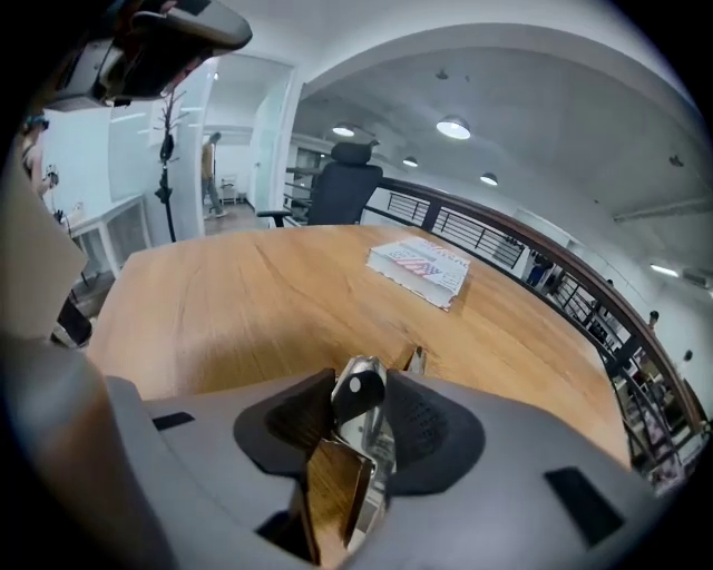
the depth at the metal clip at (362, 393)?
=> approximately 3.6 inches
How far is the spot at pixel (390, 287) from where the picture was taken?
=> approximately 10.8 inches
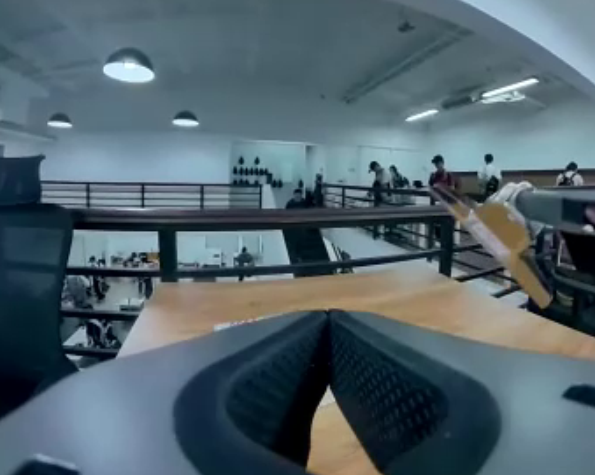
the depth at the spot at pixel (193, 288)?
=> approximately 33.3 inches
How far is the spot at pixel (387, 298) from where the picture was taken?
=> approximately 31.1 inches
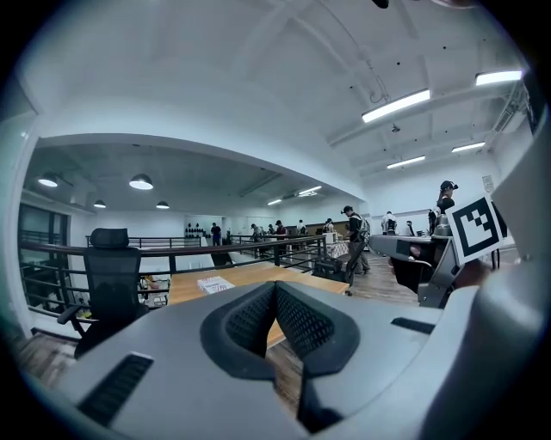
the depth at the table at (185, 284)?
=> approximately 31.6 inches
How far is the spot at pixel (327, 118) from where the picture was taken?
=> approximately 104.6 inches
